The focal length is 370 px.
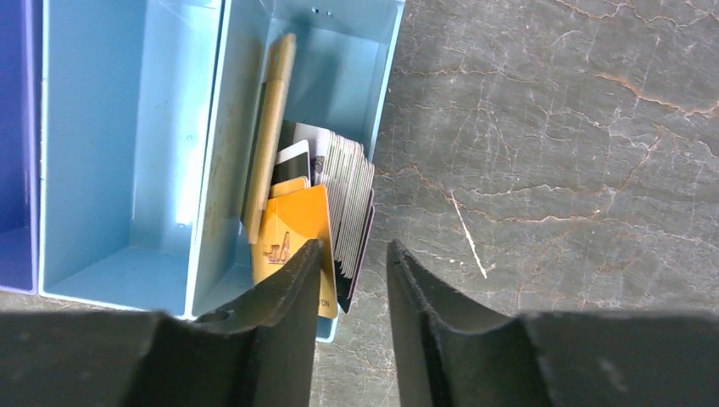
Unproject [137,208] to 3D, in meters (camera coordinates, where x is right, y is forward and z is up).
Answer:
(-0.145, 0.241, -0.002)

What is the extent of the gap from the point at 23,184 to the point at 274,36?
0.629 ft

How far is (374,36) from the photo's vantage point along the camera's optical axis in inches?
8.58

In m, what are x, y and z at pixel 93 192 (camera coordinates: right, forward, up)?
(-0.149, 0.205, 0.007)

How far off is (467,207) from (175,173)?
0.194 metres

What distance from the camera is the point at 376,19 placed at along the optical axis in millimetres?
192

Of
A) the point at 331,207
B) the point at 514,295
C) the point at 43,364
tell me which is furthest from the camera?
the point at 514,295

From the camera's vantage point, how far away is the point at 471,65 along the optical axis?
0.750ft

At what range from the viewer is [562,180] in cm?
24.4

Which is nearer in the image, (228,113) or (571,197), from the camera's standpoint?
(228,113)

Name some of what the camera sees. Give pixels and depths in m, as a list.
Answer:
- credit cards [346, 199]: 0.162 m

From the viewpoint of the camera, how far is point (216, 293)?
205 mm

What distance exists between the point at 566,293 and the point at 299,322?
0.801ft

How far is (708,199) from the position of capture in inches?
9.74

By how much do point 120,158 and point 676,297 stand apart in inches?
15.31

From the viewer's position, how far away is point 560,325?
0.033 m

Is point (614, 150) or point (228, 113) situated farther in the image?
point (614, 150)

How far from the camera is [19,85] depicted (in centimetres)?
22.4
